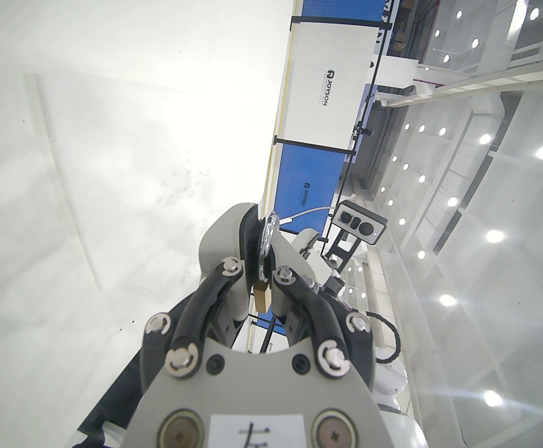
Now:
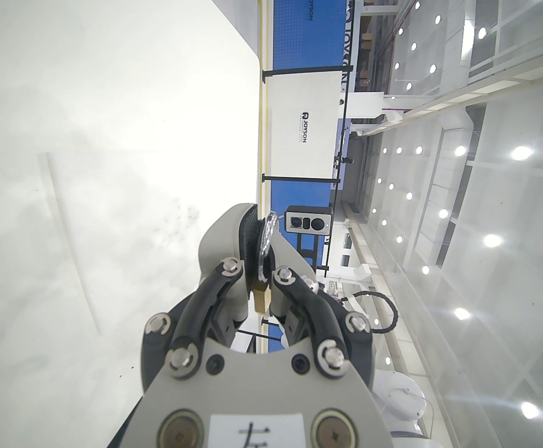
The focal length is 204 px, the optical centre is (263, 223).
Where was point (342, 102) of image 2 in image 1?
[372, 64]
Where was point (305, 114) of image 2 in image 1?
[330, 73]
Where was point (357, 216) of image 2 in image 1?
[365, 193]
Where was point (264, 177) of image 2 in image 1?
[276, 139]
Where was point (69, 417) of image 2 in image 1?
[66, 369]
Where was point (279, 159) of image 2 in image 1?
[295, 121]
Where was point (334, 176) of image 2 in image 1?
[350, 147]
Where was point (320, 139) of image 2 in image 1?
[342, 104]
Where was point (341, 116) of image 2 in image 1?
[369, 81]
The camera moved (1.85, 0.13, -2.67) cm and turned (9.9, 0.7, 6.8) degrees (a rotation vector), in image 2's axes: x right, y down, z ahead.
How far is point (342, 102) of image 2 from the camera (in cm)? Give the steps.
Same point in image 1: (372, 64)
Lens distortion: too large to triangulate
Depth ≈ 267.2 cm
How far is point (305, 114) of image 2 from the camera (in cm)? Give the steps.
Same point in image 1: (330, 73)
Lens distortion: too large to triangulate
Depth ≈ 277.1 cm
